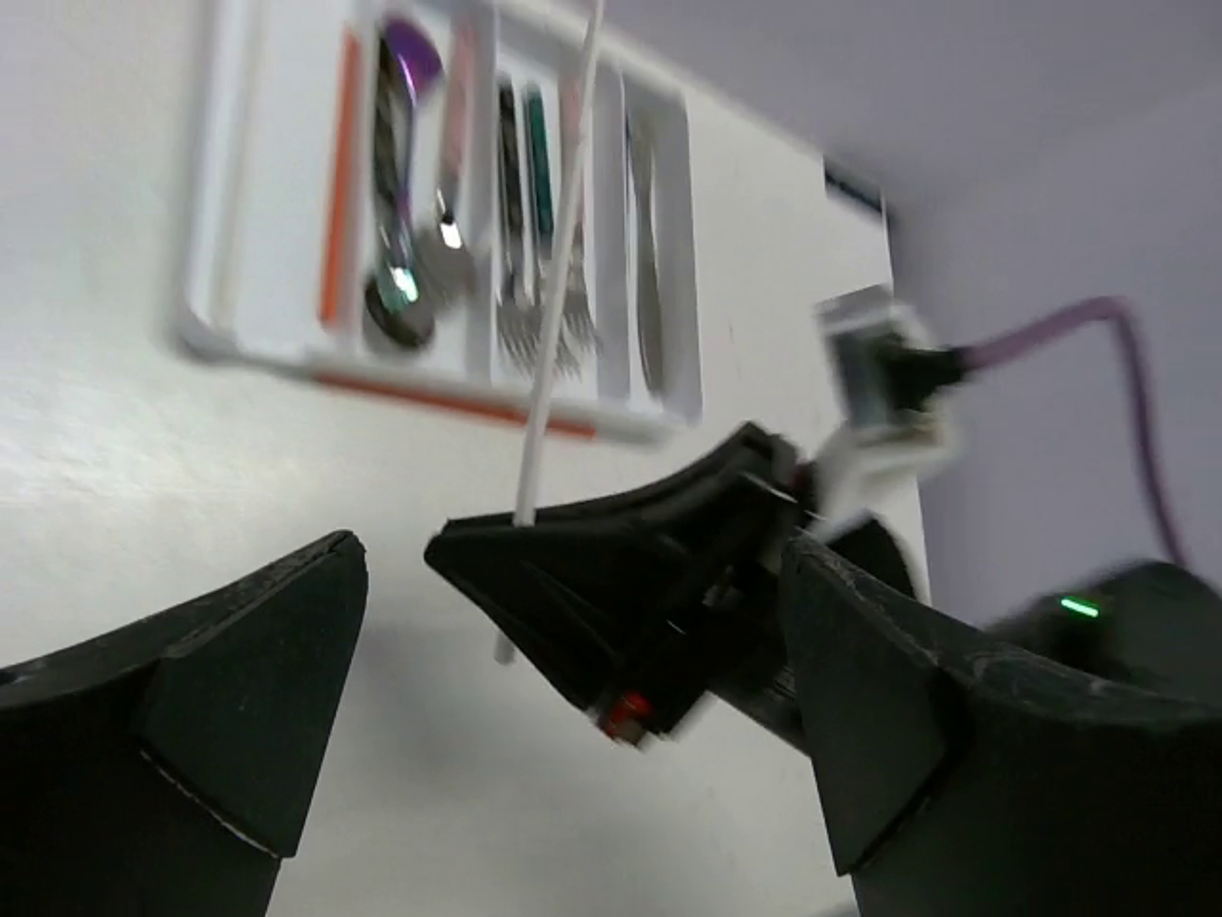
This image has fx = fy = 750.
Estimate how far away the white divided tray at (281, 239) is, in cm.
43.5
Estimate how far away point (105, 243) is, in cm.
35.3
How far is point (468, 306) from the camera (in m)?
0.463
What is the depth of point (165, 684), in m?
0.082
